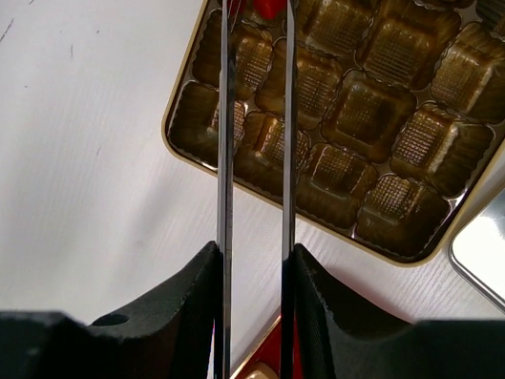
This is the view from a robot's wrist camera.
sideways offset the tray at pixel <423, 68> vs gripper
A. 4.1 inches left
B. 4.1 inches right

B.

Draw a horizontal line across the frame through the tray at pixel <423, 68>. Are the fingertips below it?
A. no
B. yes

B.

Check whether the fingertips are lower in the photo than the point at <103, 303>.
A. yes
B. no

B.

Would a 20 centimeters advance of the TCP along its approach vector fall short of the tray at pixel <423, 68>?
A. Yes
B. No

B.

